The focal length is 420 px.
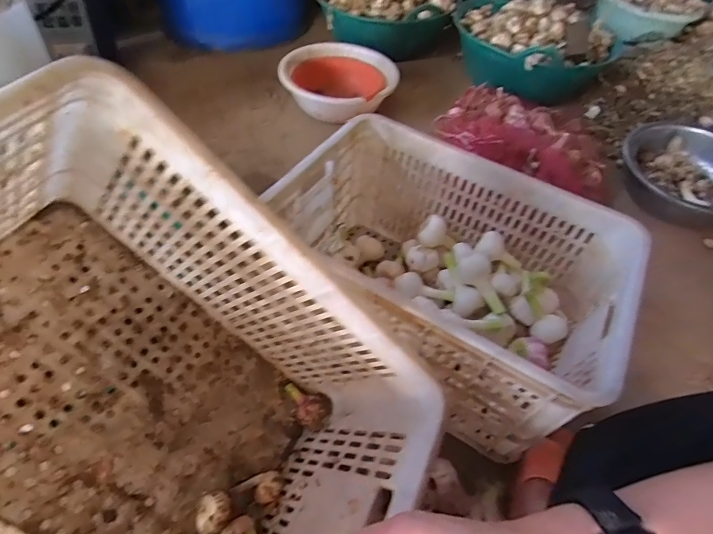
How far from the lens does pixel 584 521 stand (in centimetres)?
25.4

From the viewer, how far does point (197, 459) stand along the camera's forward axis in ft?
1.915

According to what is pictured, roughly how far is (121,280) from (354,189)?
483 millimetres

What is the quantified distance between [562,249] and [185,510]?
2.368 ft

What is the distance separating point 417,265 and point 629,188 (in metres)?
0.689

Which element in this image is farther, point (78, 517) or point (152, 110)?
point (78, 517)

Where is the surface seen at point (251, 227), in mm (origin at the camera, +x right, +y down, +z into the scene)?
(-108, -41, 429)

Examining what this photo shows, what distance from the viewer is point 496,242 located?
0.766 meters

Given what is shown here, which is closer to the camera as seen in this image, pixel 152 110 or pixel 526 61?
pixel 152 110

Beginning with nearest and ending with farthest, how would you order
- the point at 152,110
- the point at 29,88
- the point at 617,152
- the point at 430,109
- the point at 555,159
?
the point at 29,88
the point at 152,110
the point at 555,159
the point at 617,152
the point at 430,109

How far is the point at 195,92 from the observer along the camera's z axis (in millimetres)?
1312

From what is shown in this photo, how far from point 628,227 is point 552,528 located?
1.763 ft

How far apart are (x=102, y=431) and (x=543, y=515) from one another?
50.6 cm

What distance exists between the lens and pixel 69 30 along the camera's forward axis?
1.171m

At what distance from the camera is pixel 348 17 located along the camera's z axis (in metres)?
1.395

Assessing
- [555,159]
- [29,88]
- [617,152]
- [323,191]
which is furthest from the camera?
[617,152]

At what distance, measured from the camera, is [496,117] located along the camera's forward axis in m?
1.198

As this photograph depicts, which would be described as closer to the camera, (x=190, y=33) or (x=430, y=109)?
(x=430, y=109)

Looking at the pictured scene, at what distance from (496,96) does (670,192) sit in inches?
20.41

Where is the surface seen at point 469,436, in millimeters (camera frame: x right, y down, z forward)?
(191, 286, 703)

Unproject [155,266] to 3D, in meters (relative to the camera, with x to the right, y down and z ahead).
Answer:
(-0.288, 0.000, 0.596)

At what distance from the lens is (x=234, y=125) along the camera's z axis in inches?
47.32

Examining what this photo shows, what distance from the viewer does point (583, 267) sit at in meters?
0.740
